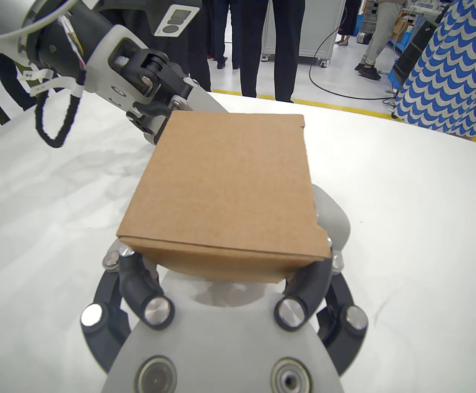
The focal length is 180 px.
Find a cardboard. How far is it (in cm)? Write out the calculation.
Position in the image: (222, 204)
Edge pixels: (134, 193), (313, 199)
Size in the image = √((313 − 134)² + (199 − 193)²) = 179 px
True size ≈ 8.0 cm
Depth = focal length × true size / size in the image = 180 × 8.0 / 179 = 8.0 cm
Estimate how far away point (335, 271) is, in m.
0.08
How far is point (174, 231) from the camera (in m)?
0.07
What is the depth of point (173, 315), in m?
0.06
